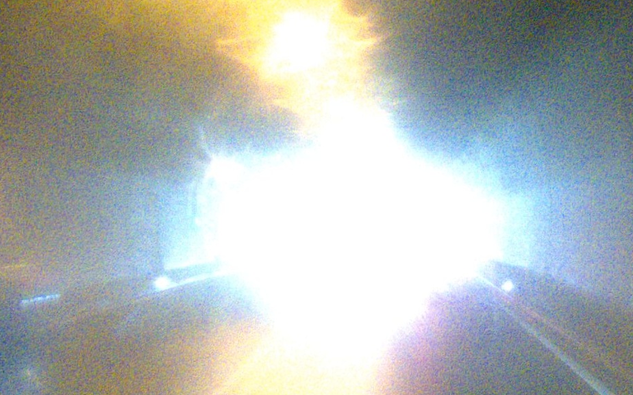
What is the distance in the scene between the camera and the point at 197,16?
2025 centimetres

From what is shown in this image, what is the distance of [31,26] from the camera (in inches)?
740

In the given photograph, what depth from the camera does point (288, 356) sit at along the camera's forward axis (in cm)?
1282

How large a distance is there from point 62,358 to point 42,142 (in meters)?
12.8

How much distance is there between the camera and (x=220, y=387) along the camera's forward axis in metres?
10.1

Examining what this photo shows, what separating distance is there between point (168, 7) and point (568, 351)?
9606 mm

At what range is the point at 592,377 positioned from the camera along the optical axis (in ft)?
36.3

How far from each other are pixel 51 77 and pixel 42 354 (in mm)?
13337

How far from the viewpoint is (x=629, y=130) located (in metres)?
17.4

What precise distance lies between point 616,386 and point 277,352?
13.7 ft

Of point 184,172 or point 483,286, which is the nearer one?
point 483,286

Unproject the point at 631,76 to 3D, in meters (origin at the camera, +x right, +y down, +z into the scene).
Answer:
(4.81, -1.77, 16.54)

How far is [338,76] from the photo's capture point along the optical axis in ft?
90.7

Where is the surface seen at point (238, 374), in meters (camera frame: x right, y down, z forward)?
(-0.76, 1.66, 10.95)

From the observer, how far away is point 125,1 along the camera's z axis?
60.6 ft

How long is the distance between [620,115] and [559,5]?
204cm

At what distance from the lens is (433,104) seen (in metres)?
36.1

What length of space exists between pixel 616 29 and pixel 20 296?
11463mm

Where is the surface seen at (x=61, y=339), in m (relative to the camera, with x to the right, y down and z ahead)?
(-1.95, 1.05, 8.76)
